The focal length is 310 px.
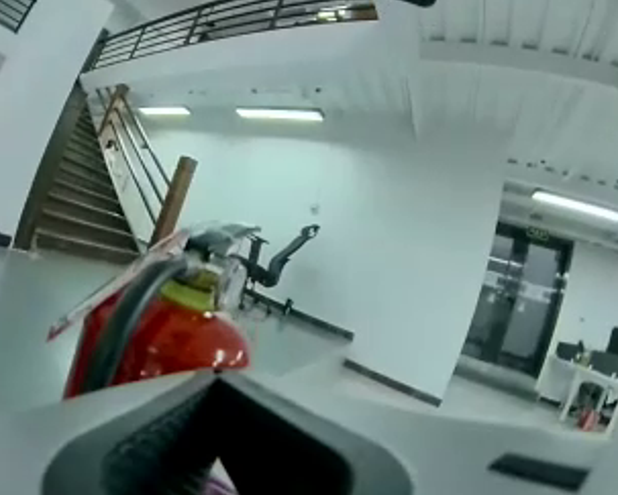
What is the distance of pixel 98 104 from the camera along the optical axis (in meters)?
3.773

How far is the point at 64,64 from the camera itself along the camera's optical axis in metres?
1.554

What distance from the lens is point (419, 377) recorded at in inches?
115.15

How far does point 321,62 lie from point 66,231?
2.643m

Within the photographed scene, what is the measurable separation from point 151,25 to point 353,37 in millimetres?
3486

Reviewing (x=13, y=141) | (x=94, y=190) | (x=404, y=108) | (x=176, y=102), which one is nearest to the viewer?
(x=13, y=141)

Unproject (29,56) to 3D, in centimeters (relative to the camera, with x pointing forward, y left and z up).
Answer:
(205.4, 292.0, 213.1)

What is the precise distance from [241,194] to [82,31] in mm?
2560

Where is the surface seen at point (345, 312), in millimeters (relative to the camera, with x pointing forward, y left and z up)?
(3230, -384, -666)

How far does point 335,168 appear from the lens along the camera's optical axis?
3.486 metres

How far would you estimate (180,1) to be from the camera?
16.234 ft

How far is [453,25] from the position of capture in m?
1.963

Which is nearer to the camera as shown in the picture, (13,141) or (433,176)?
(13,141)

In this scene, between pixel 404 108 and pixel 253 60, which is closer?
pixel 253 60

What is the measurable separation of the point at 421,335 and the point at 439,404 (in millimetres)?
680

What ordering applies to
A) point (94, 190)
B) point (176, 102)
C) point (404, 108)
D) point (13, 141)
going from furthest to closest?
point (176, 102) > point (404, 108) > point (94, 190) > point (13, 141)

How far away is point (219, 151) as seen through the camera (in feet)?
13.099

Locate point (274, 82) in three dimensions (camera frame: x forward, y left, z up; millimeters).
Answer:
(3011, 299, 1755)

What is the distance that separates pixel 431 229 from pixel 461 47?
1.648m

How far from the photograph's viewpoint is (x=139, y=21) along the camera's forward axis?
4673 mm

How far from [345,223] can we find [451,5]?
86.32 inches

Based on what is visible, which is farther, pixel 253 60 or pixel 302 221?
pixel 302 221

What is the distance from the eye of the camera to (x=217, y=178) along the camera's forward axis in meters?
3.928
